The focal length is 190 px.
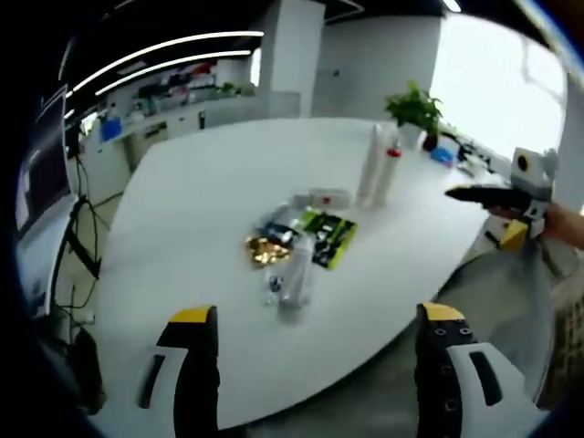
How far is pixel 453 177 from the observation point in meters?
0.67

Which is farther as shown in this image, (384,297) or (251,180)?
(251,180)

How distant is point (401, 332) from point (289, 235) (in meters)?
0.23

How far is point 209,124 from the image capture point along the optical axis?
998mm

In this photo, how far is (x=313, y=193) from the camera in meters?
0.38

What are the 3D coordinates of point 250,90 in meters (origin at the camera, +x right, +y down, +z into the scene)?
(-1.340, -2.984, 3.427)

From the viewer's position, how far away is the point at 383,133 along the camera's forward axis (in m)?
0.30

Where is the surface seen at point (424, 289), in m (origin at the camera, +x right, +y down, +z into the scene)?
(0.182, 0.104, 0.258)

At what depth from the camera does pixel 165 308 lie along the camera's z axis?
0.641 ft

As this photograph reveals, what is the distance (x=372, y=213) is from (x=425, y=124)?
0.79 m

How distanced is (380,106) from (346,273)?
9.025ft

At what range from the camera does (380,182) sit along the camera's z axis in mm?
393

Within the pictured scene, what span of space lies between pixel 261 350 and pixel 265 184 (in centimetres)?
35.9

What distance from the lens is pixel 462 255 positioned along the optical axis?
31.7 cm

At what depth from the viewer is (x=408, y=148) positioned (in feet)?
2.86

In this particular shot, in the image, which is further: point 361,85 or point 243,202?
point 361,85

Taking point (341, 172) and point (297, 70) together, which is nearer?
point (341, 172)
